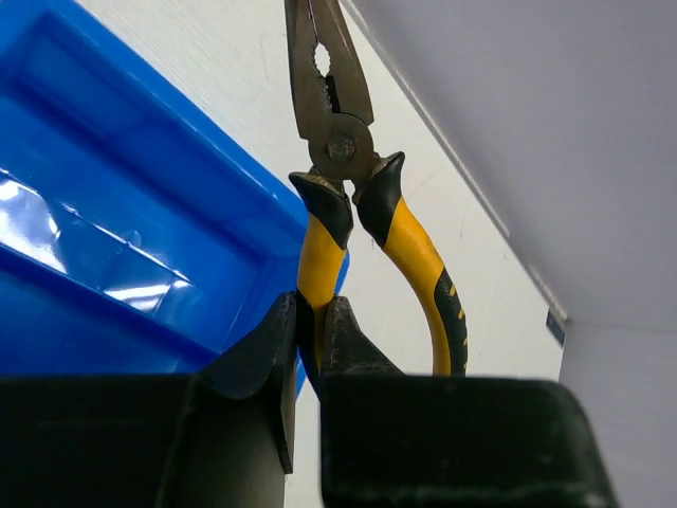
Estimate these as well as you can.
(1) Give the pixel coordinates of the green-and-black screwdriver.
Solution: I can't answer that: there isn't a green-and-black screwdriver in the photo.
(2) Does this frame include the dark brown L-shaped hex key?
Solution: no
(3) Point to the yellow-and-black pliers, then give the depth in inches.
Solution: (328, 227), 4.8 inches
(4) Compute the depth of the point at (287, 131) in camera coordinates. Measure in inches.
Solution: roughly 13.1 inches
